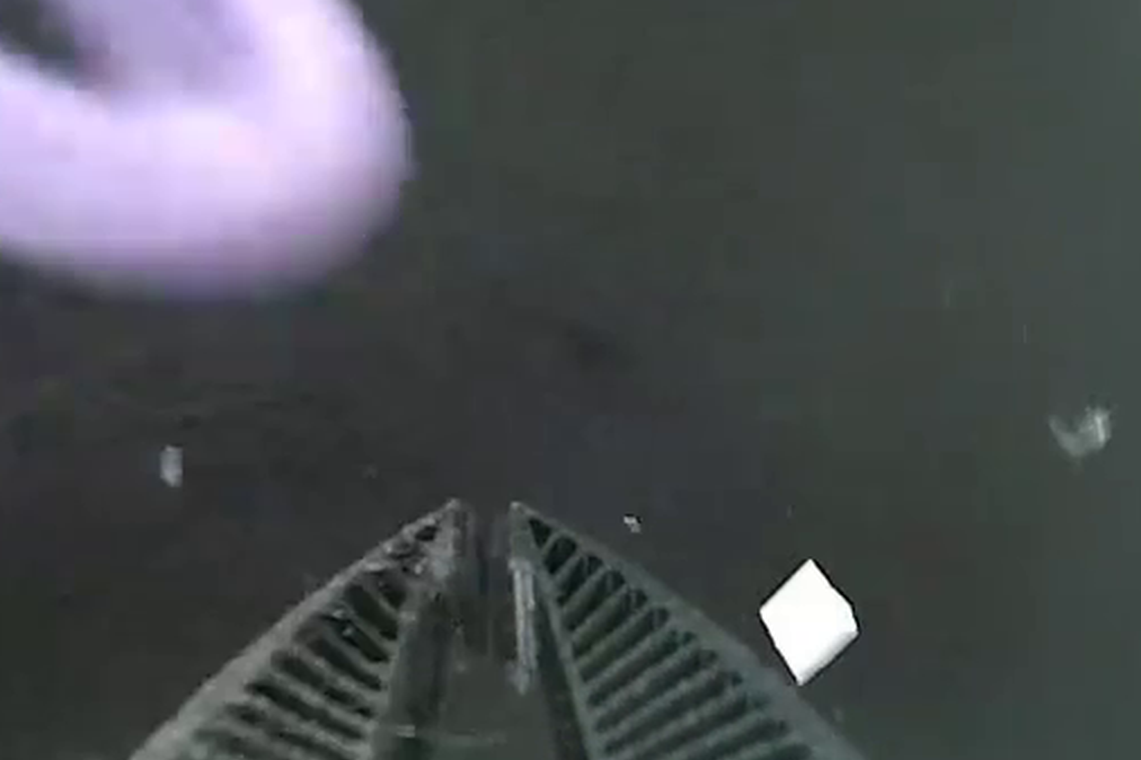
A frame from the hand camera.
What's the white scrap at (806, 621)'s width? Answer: approx. 2.5 cm
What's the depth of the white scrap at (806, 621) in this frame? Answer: approx. 28.5 cm
